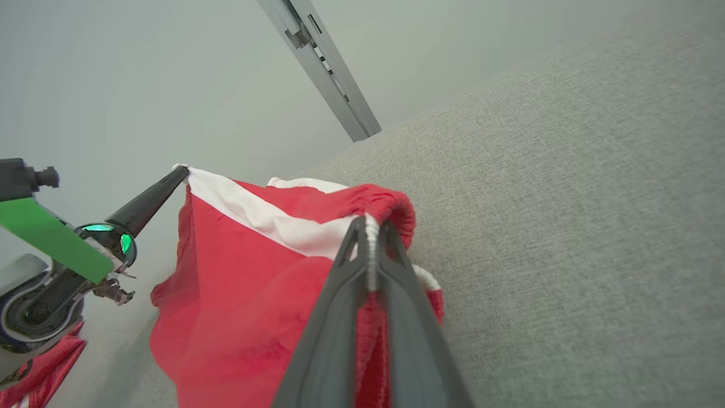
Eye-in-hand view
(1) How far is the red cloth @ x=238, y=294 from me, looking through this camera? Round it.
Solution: roughly 8 inches
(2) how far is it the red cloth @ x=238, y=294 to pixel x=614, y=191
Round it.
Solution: roughly 9 inches
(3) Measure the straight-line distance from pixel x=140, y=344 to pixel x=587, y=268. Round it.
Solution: roughly 14 inches
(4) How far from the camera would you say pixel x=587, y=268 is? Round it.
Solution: roughly 5 inches
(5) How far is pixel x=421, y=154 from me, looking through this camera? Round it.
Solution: roughly 9 inches
